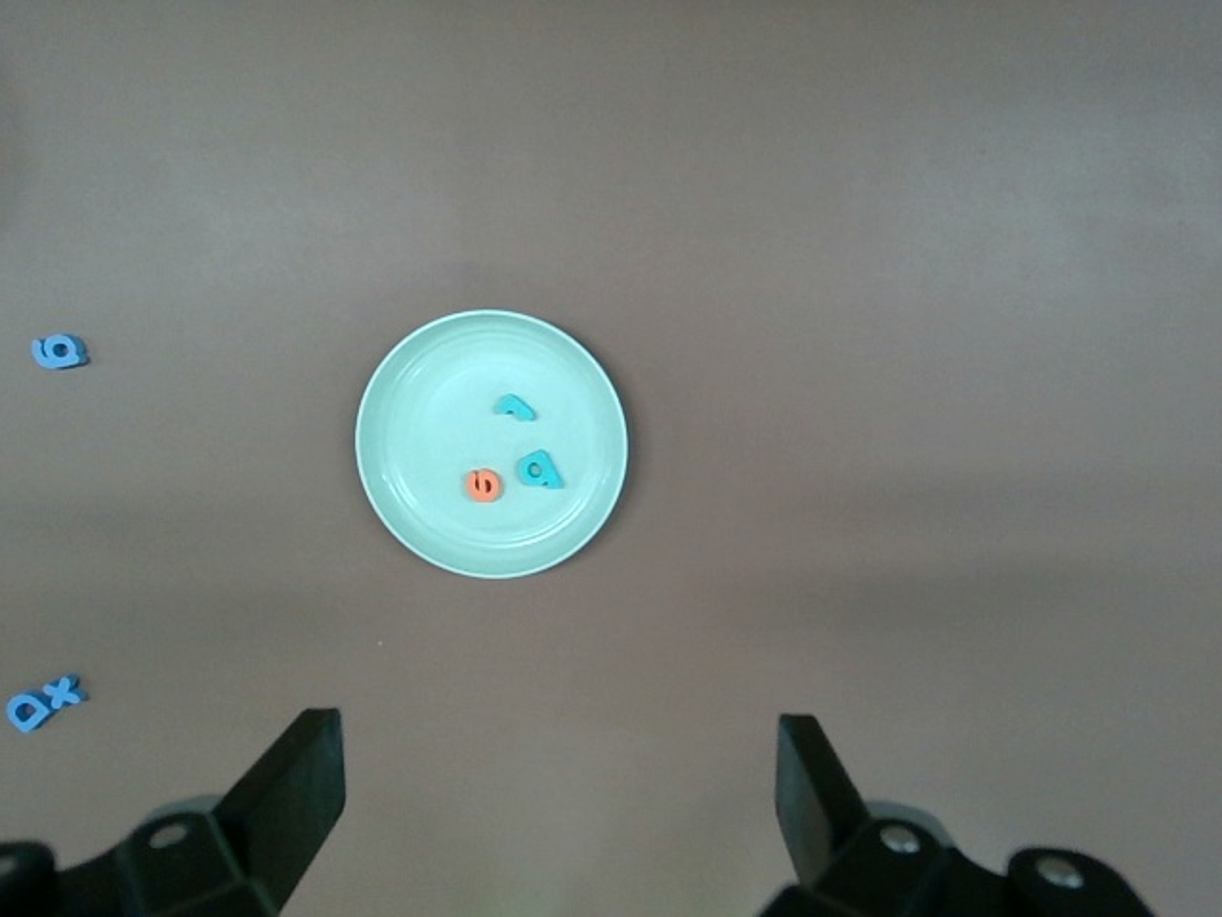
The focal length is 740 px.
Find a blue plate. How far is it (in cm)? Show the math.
Position in the image: (430, 428)
Edges: (356, 445), (627, 445)
Apparent size = 627 − 356 = 271 px
Real size ≈ 20.0 cm
Distance from the camera = focal length × real size / apparent size = 740 × 20.0 / 271 = 54.6 cm
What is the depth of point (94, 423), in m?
0.565
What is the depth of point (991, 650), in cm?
59.7
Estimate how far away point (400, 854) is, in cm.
63.5
